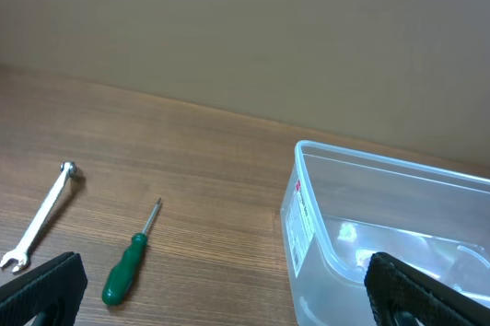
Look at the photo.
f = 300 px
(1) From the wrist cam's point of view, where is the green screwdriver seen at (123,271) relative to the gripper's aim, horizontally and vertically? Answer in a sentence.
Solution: The gripper is lined up with the green screwdriver seen at (123,271) once it moves 3.5 inches left and 4.9 inches down.
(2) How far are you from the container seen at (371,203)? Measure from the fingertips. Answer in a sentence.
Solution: The container seen at (371,203) is located 13.2 inches from the end effector's fingertips.
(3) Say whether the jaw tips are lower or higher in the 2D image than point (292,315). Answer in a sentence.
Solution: The jaw tips are higher in the 2D image.
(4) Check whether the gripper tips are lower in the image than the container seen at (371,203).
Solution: Yes.
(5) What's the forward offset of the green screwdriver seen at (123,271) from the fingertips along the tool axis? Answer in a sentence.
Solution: The green screwdriver seen at (123,271) lies ahead of the gripper tips, along the gripper axis, by 4.5 inches.
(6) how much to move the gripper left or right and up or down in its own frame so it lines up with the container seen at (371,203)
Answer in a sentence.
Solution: To center the container seen at (371,203) on the tool axis, the gripper moves 7.2 inches right and 5.6 inches down.
